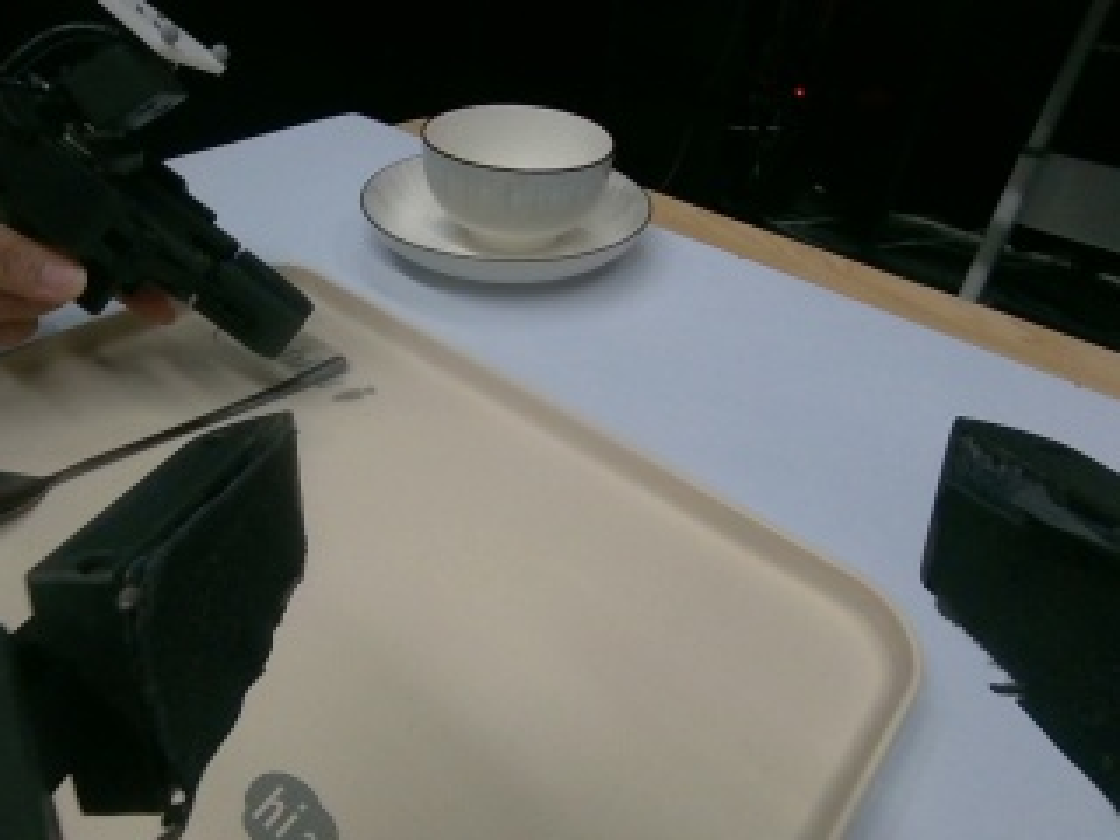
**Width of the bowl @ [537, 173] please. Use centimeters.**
around 10.1 cm

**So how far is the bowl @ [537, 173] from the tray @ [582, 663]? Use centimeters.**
around 26.6 cm

